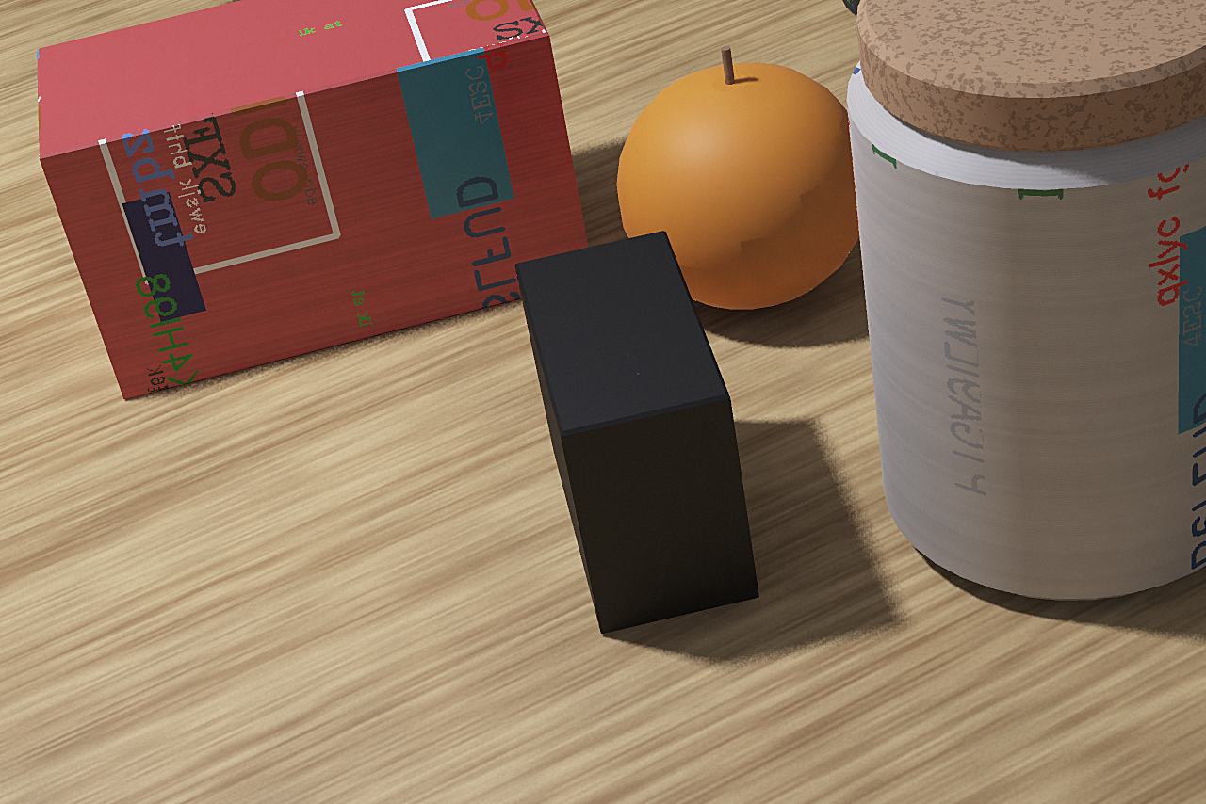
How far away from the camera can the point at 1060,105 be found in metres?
0.404

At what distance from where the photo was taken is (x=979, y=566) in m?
0.478

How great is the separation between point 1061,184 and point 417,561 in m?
0.194

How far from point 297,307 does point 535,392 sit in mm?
74

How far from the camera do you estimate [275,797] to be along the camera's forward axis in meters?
0.469

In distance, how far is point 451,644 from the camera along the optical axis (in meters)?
0.501

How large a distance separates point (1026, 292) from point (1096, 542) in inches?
2.62

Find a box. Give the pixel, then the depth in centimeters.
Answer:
[302,174], 57.7 centimeters

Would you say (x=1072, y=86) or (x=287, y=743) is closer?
(x=1072, y=86)

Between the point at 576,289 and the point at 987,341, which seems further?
the point at 576,289

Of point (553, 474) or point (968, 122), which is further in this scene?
point (553, 474)

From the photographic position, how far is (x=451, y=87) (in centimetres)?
57.2

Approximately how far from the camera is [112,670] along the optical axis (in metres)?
0.512

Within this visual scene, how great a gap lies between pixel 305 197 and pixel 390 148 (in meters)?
0.027

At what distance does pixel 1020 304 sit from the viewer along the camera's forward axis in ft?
1.409

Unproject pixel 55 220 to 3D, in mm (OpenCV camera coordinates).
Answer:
(-177, -59, 694)

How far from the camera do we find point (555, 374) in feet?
1.570

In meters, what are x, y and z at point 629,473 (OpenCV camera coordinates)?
(0.006, 0.016, 0.470)
